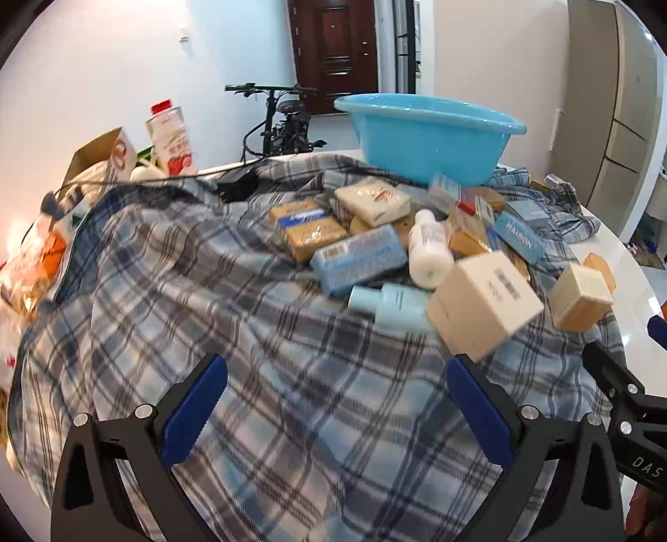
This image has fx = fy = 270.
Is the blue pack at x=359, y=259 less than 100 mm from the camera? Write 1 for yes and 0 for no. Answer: 0
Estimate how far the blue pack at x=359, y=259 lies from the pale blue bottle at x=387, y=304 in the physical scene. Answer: 48 mm
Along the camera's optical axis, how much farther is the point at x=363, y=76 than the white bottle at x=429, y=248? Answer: 2910 mm
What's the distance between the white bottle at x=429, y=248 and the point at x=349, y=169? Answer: 213 mm
